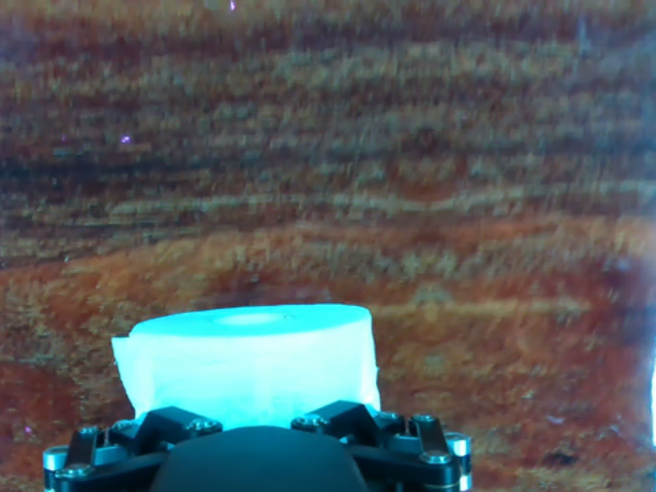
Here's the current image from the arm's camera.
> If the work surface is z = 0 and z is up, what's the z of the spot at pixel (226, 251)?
0 mm.
